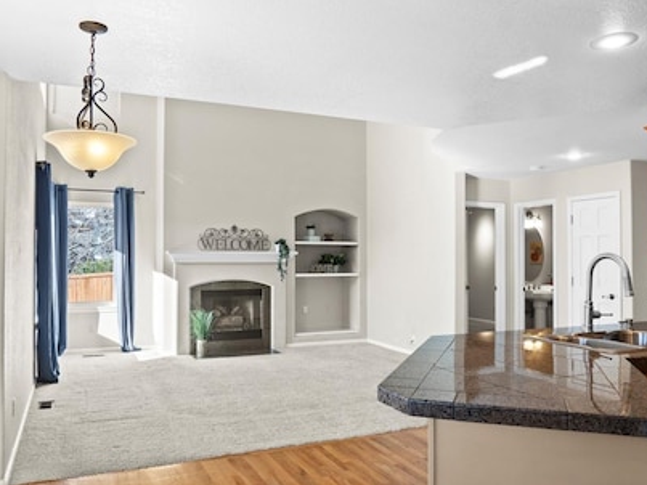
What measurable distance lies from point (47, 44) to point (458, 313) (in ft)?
17.8

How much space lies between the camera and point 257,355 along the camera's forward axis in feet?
25.5

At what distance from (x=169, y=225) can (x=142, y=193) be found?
605 mm

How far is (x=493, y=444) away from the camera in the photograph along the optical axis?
1674mm

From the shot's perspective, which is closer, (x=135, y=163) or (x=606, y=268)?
(x=606, y=268)

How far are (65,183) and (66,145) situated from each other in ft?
16.9

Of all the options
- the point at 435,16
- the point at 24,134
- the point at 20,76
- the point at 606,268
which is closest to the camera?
the point at 435,16

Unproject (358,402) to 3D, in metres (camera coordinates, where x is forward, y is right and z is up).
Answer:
(5.21, 0.33, -1.48)

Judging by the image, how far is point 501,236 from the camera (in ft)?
25.1

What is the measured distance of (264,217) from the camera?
28.1 ft

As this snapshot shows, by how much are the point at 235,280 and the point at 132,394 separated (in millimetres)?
2862

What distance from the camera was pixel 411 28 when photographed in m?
2.61

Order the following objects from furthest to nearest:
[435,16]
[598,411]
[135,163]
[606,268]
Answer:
1. [135,163]
2. [606,268]
3. [435,16]
4. [598,411]

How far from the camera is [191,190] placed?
818 cm

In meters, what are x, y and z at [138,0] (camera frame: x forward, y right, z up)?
(2.31, -0.75, 0.98)

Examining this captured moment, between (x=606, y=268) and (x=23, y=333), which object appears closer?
(x=23, y=333)

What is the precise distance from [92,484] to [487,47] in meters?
3.31

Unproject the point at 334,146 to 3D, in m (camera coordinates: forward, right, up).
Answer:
(9.09, 0.18, 1.53)

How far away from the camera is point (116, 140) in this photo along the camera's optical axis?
3.00 m

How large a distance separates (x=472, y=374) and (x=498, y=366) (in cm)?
20

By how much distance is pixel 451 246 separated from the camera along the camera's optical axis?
7.03m

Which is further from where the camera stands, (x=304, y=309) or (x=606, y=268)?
(x=304, y=309)

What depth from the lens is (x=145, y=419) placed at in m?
4.64
